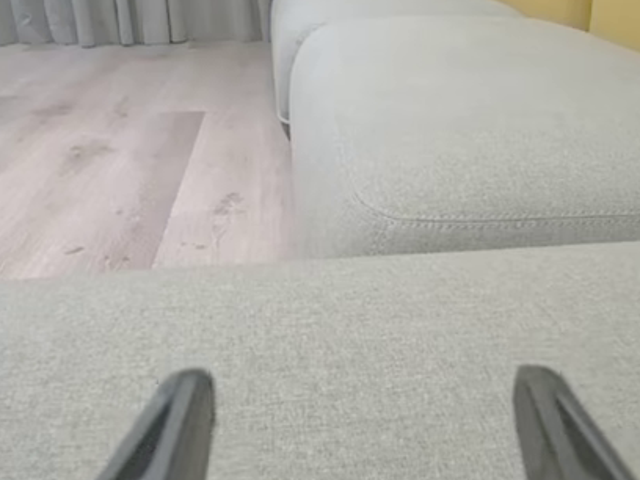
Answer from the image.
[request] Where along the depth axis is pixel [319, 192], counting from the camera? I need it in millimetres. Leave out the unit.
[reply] 767
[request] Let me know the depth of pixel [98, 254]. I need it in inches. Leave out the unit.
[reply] 54.5
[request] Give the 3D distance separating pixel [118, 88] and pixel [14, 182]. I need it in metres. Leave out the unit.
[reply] 0.985
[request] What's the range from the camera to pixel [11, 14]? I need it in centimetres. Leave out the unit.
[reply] 352.8
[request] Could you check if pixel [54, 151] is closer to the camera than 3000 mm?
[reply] yes
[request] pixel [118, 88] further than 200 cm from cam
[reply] yes
